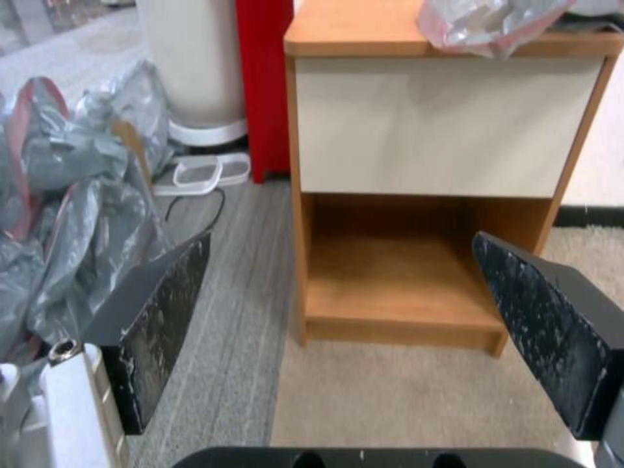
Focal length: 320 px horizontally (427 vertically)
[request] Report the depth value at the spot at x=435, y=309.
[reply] about 0.604 m
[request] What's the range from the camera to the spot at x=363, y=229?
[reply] about 0.757 m
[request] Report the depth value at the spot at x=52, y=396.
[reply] about 0.063 m
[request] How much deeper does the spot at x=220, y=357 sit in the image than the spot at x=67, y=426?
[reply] about 0.573 m
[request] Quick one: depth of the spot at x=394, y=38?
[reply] about 0.365 m
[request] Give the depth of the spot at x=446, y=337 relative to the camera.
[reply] about 0.616 m
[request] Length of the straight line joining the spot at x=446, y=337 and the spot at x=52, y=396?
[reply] about 0.649 m
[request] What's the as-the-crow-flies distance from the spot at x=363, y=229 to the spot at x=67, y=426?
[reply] about 0.719 m
